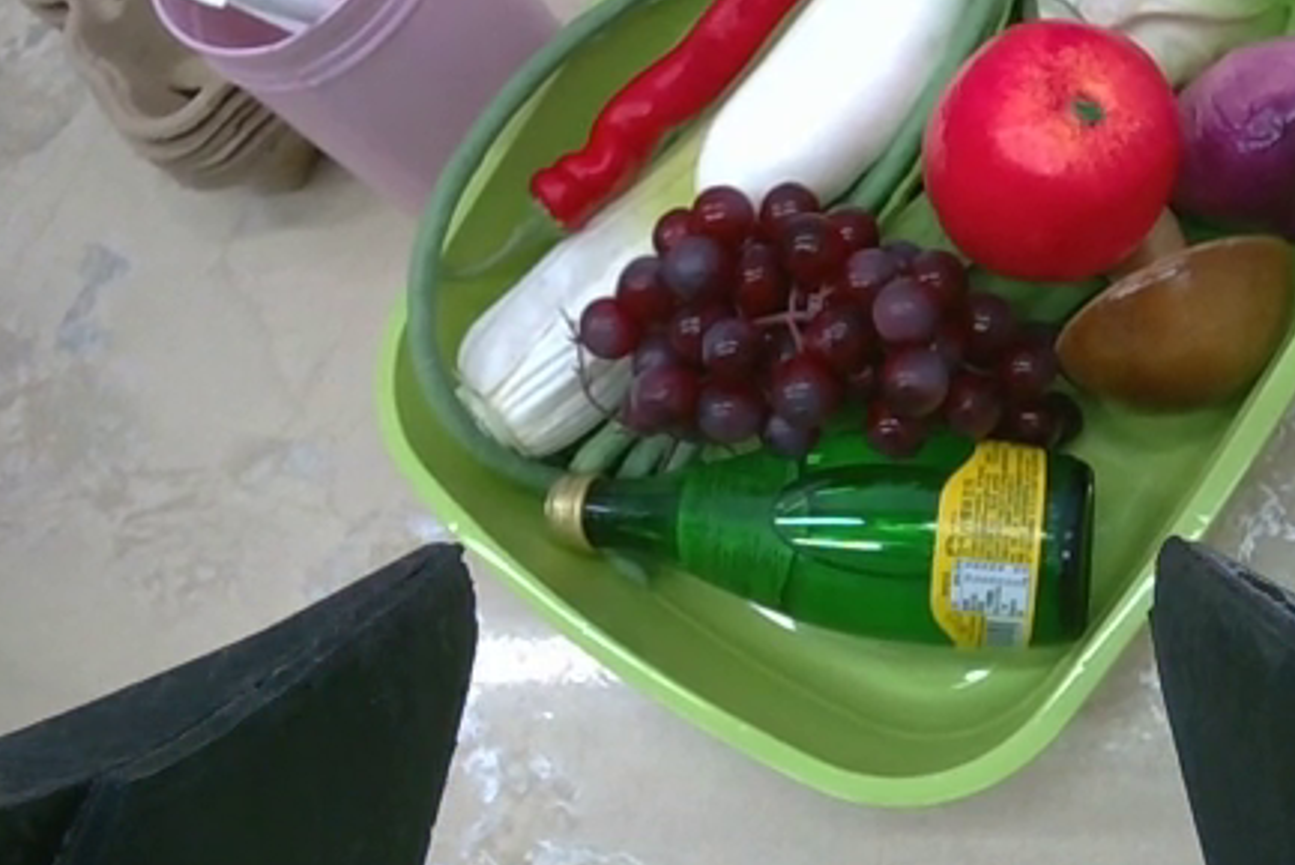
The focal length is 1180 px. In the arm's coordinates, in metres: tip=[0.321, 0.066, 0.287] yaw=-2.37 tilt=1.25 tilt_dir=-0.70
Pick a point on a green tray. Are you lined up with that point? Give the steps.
Green tray: at (877, 722)
Where the gripper would land if lowered vertically: (1013, 725)
Error right in the picture ≈ -0.053 m
Error up in the picture ≈ 0.008 m
Picture right, in the arm's axes = (cos(yaw), sin(yaw)) = (cos(-2.37), sin(-2.37)) = (-0.717, -0.697)
Picture up, in the arm's axes = (-sin(yaw), cos(yaw)) = (0.697, -0.717)
Move = error right · picture right + error up · picture up = -0.053 · (-0.717, -0.697) + 0.008 · (0.697, -0.717) = (0.044, 0.031) m
Goal = tip + move = (0.321, 0.066) + (0.044, 0.031) = (0.365, 0.097) m
Length of the move = √(0.044² + 0.031²) = 0.054 m
Lined up (within 0.02 m)? 0.054 ≥ 0.02, so no
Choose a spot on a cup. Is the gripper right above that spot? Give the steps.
Cup: at (387, 79)
Where the gripper would land if lowered vertically: (1013, 725)
Error right in the picture ≈ -0.192 m
Error up in the picture ≈ 0.212 m
Picture right, in the arm's axes = (cos(yaw), sin(yaw)) = (cos(-2.37), sin(-2.37)) = (-0.717, -0.697)
Picture up, in the arm's axes = (-sin(yaw), cos(yaw)) = (0.697, -0.717)
Move = error right · picture right + error up · picture up = -0.192 · (-0.717, -0.697) + 0.212 · (0.697, -0.717) = (0.285, -0.018) m
Goal = tip + move = (0.321, 0.066) + (0.285, -0.018) = (0.606, 0.048) m
Length of the move = √(0.285² + (-0.018)²) = 0.286 m
Lined up (within 0.02 m)? 0.286 ≥ 0.02, so no
